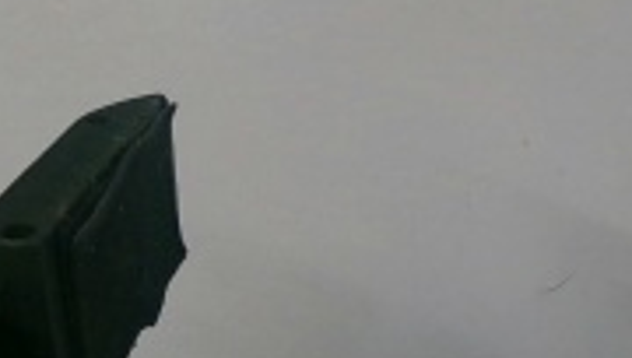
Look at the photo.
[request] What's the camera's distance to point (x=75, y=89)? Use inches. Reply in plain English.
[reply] The distance from the camera to point (x=75, y=89) is 8.8 inches.
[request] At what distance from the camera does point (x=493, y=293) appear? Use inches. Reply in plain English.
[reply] Point (x=493, y=293) lies at roughly 5.8 inches from the camera.
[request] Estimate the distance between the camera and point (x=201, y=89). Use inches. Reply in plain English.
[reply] The image puts point (x=201, y=89) at a depth of 8.3 inches.
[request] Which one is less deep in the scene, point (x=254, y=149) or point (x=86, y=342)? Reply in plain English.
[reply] Of point (x=254, y=149) and point (x=86, y=342), the camera is closer to point (x=86, y=342).
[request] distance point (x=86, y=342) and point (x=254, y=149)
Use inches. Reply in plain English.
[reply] Straight-line distance, point (x=86, y=342) to point (x=254, y=149): 4.7 inches.
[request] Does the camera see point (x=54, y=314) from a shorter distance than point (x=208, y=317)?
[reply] Yes.
